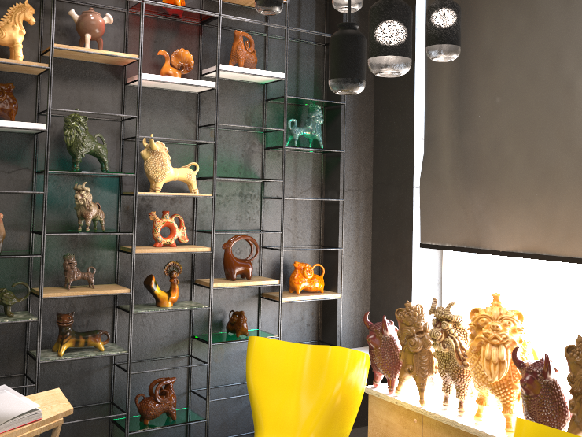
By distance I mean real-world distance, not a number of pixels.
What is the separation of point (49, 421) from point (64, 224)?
1.19 metres

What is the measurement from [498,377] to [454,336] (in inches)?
14.3

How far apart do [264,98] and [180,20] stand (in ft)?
2.53

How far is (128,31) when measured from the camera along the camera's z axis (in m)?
4.23

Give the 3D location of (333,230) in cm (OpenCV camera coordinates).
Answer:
(30, 8, 497)

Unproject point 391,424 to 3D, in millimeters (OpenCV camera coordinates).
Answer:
(560, 1142, 3973)

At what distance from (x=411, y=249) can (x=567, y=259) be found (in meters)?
1.21

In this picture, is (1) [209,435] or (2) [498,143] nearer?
(2) [498,143]

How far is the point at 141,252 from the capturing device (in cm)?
406

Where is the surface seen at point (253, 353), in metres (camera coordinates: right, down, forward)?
(-0.19, 0.68, 3.64)

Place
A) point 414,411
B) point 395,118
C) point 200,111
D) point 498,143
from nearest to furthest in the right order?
point 414,411
point 498,143
point 200,111
point 395,118

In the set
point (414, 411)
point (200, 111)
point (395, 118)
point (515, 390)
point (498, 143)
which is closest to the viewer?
point (515, 390)

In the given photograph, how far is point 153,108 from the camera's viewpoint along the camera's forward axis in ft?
14.2

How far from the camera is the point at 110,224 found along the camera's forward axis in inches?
166

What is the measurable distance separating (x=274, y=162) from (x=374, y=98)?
0.90 m

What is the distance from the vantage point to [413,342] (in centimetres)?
374

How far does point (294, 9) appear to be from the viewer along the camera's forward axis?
16.0 feet

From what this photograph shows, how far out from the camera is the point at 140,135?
4.30 meters

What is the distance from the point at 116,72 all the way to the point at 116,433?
2.16 m

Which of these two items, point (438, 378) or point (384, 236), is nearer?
point (438, 378)

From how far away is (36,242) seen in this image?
13.1 ft

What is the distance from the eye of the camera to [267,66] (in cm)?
475
